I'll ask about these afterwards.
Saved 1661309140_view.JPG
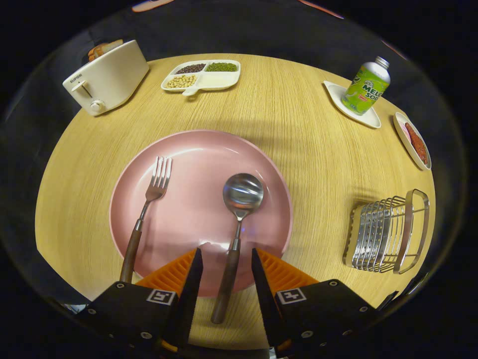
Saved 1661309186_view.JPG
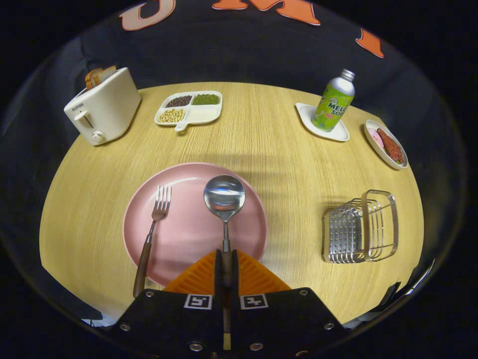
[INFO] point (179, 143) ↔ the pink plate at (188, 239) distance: 0.22 metres
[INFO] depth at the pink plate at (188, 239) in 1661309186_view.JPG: 0.22 metres
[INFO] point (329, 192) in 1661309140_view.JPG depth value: 0.20 metres
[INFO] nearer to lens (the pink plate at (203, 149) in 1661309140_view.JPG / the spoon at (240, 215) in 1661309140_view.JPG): the spoon
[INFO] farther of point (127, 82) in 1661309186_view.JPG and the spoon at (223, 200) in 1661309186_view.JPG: point (127, 82) in 1661309186_view.JPG
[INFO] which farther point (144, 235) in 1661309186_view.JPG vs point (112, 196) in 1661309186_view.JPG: point (112, 196) in 1661309186_view.JPG
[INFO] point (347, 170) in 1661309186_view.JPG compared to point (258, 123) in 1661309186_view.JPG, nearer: point (347, 170) in 1661309186_view.JPG
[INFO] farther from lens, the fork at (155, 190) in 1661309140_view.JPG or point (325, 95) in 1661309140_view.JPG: point (325, 95) in 1661309140_view.JPG
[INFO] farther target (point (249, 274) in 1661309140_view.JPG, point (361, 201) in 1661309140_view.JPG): point (361, 201) in 1661309140_view.JPG
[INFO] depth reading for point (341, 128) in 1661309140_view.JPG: 0.24 metres
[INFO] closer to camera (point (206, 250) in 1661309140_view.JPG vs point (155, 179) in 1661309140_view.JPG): point (206, 250) in 1661309140_view.JPG
